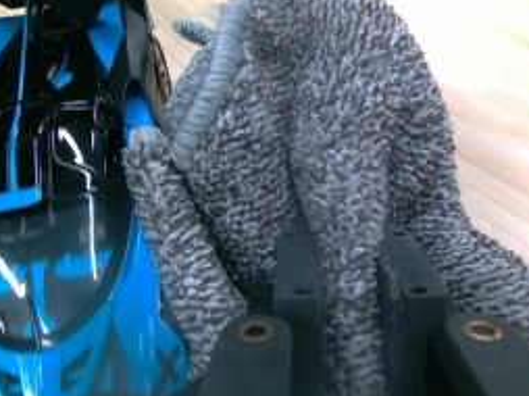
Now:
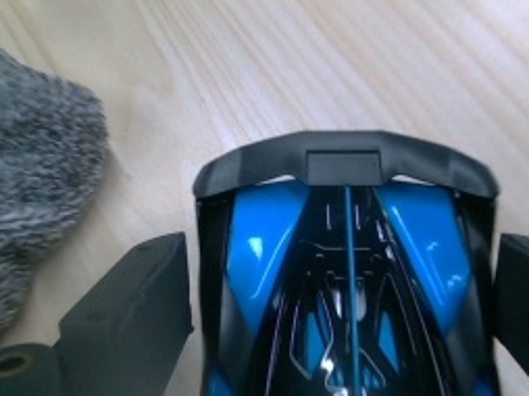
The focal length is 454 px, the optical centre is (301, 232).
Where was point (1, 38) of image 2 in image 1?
out of view
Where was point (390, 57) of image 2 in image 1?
out of view
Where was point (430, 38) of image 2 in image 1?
out of view
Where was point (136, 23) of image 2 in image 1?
out of view
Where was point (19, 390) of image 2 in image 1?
on the gripper
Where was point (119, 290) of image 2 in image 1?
on the gripper
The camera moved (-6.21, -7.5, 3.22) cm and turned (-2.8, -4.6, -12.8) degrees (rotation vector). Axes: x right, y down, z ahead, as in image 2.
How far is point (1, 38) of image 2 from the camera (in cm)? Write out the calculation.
In image 1: out of view, so can't triangulate
Depth ~ 16.5 cm
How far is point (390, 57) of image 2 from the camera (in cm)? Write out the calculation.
In image 1: out of view, so can't triangulate
Depth ~ 16.0 cm
